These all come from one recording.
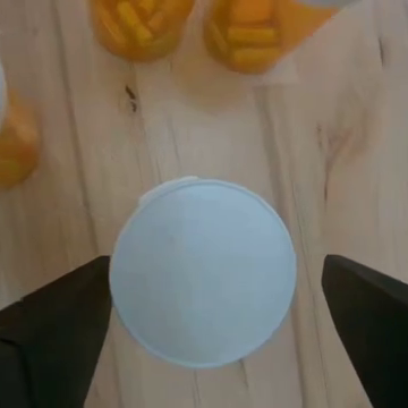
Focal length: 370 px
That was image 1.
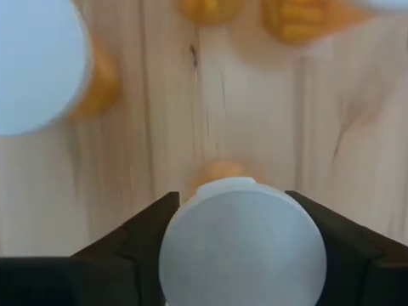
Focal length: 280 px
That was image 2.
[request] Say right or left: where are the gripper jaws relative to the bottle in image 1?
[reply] right
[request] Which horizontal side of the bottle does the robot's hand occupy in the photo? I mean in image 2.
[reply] left
